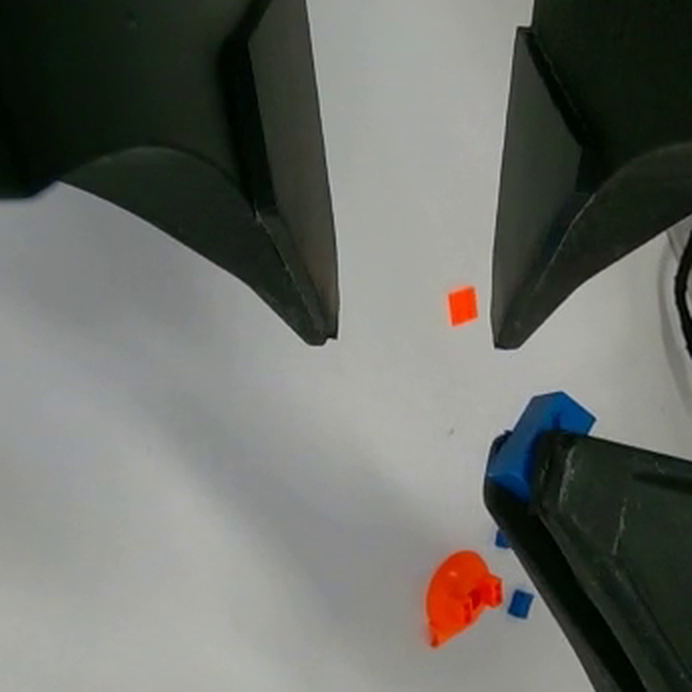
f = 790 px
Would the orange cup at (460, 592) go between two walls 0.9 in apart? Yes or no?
No.
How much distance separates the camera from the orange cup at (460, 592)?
Approximately 16.6 in.
